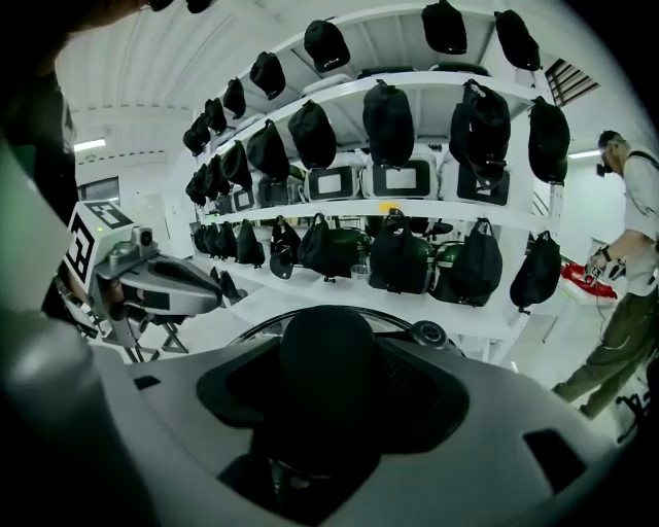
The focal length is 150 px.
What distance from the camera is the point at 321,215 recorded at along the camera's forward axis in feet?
1.805

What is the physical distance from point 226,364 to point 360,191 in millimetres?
740

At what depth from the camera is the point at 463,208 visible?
0.344 meters

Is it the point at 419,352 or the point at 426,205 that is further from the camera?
the point at 426,205

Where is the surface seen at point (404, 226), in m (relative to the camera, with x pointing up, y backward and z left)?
(0.104, -0.424, -0.223)

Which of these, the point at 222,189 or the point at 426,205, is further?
the point at 222,189

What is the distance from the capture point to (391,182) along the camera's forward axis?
0.573m

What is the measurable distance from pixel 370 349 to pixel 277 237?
0.683 m

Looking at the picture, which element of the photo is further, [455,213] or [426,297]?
[426,297]

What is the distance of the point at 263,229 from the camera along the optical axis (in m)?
0.901

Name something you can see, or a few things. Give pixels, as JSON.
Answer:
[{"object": "round black knob", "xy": [428, 334]}]

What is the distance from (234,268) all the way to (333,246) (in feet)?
2.530

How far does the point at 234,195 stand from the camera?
995 millimetres

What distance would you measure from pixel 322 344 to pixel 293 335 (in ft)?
0.072

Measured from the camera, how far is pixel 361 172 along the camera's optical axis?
0.627 m

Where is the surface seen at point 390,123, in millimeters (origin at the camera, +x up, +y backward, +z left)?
(342, -289, -153)

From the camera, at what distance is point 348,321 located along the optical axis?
10.7cm

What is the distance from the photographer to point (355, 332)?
0.329ft
